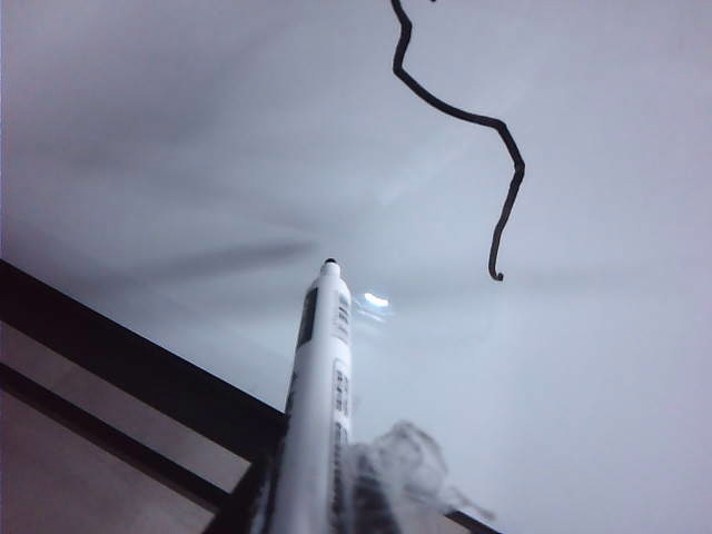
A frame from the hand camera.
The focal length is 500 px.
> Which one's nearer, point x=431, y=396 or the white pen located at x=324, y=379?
the white pen located at x=324, y=379
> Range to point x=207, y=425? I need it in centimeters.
33.8 cm
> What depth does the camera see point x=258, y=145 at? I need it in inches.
7.3 in
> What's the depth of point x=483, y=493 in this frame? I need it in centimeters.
30.1 cm
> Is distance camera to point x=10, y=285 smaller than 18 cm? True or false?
false
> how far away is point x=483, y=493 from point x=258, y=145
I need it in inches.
9.4 in
